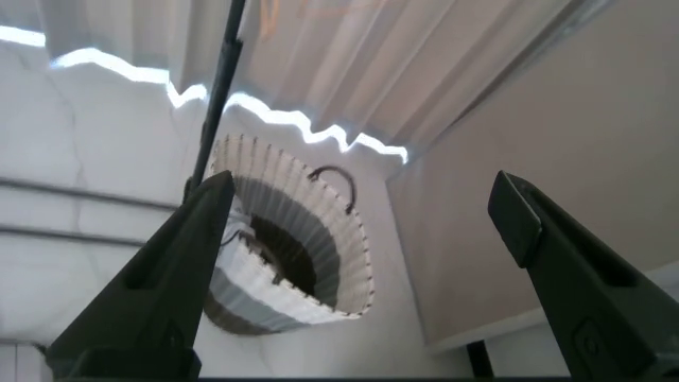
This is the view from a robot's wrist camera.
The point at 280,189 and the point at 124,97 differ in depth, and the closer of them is the point at 280,189.
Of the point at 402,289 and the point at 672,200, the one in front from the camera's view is the point at 672,200.
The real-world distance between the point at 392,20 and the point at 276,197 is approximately 0.8 meters.
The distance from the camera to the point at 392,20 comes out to 1.3 meters.
